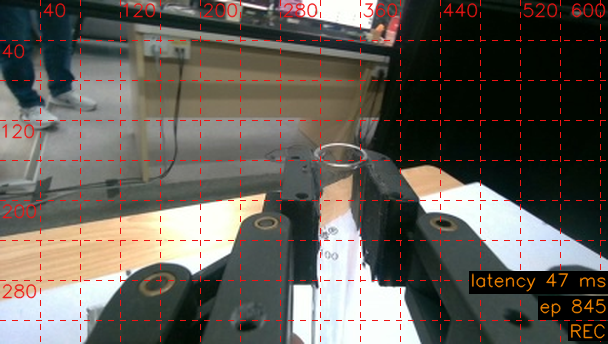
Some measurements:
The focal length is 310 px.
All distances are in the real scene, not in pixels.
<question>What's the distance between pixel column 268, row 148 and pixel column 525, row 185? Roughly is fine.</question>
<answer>About 1.4 m</answer>
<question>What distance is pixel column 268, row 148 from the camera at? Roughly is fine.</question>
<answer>About 2.1 m</answer>
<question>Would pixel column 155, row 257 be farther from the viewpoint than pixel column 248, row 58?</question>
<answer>No</answer>
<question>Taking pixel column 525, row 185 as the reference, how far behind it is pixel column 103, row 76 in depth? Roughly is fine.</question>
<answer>About 1.6 m</answer>
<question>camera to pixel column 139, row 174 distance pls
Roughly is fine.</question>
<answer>About 1.6 m</answer>
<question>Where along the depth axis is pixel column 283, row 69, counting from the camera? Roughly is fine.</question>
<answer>About 1.6 m</answer>
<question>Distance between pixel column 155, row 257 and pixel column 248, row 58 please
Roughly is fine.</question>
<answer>About 1.3 m</answer>
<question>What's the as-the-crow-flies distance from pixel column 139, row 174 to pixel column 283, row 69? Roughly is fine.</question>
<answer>About 0.9 m</answer>
